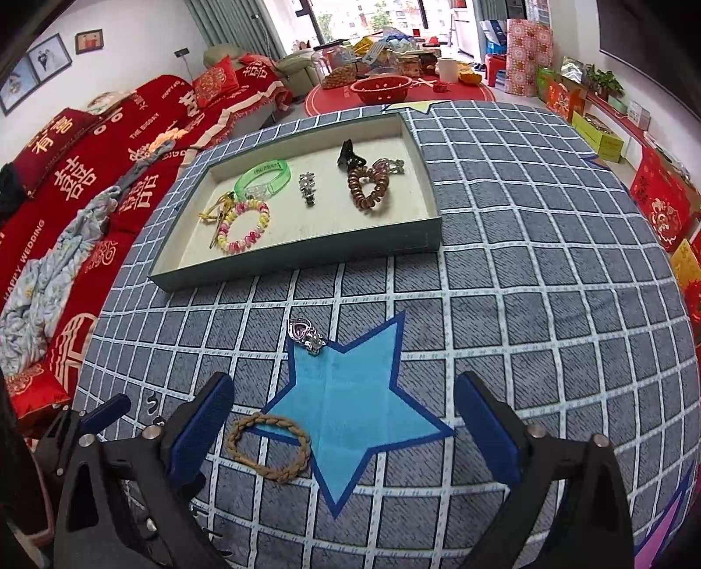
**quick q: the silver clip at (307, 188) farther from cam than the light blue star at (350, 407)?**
yes

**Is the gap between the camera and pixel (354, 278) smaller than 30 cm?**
yes

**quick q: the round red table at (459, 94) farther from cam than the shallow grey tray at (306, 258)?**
yes

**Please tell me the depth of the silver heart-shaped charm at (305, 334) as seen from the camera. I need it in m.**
0.19

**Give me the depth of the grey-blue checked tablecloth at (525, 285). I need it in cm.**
16

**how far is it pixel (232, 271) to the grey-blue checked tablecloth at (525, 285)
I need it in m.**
0.24

